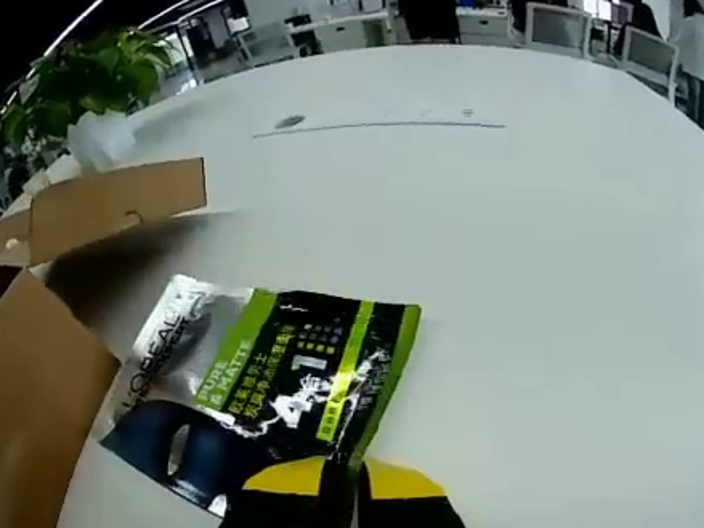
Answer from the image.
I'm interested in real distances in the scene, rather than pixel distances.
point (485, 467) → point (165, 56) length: 80.8 cm
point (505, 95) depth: 38.1 cm
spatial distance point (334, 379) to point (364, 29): 309.1 cm
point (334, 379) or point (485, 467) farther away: Point (334, 379)
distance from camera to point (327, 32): 244.3 cm
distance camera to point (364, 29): 241.8 cm
